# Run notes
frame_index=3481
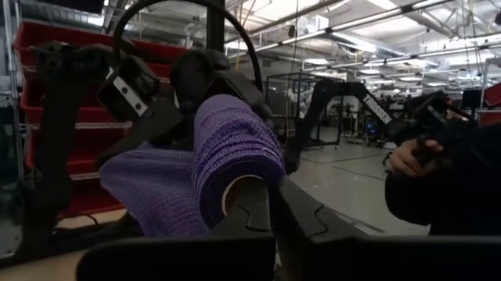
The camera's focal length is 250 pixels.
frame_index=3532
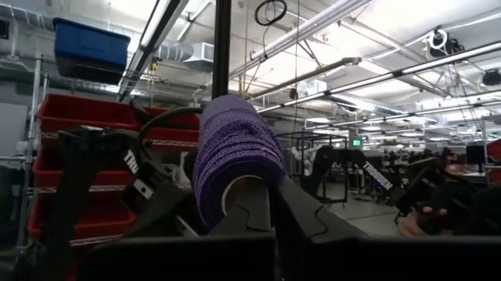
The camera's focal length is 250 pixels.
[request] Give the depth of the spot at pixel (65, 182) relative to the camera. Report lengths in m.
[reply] 0.44
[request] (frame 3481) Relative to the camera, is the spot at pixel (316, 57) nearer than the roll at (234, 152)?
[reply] Nope.
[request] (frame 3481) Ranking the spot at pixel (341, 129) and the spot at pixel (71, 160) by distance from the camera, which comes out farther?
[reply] spot at pixel (341, 129)
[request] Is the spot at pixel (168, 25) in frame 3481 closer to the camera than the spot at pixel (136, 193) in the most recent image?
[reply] Nope.
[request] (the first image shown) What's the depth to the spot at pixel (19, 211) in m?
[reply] 0.45
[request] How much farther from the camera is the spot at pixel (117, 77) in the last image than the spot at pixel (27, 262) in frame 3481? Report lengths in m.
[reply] 1.43
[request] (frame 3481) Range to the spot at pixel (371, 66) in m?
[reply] 5.18
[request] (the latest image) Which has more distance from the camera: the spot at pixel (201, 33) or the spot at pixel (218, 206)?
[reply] spot at pixel (201, 33)
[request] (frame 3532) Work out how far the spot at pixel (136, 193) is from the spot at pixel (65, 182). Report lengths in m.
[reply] 0.26
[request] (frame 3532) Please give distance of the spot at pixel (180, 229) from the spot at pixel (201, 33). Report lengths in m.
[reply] 3.99
